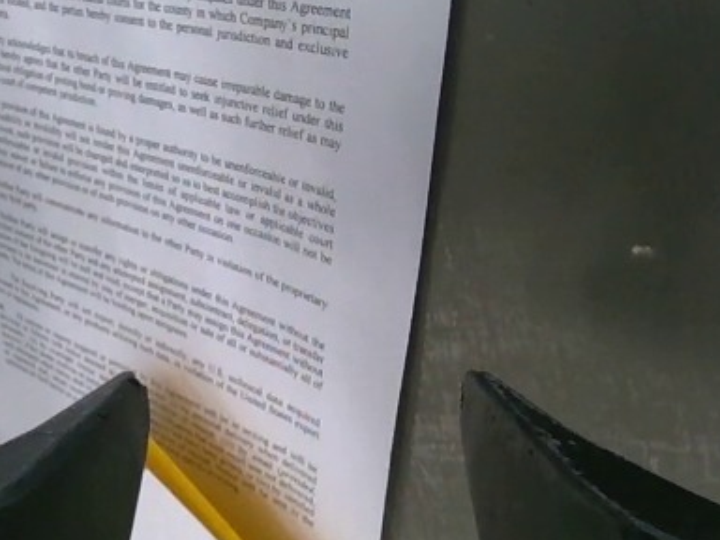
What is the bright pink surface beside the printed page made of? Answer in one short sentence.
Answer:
The surface isn't bright pink but dark grey, and its material isn't clear.
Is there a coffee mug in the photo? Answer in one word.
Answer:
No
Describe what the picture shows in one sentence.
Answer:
A printed document lies on a dark, scuffed surface, with two dark gripper fingers at the bottom and a white item with a yellow edge in the lower left corner.
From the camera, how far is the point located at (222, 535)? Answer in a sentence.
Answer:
The camera is 23.6 cm from the point located at (222, 535).
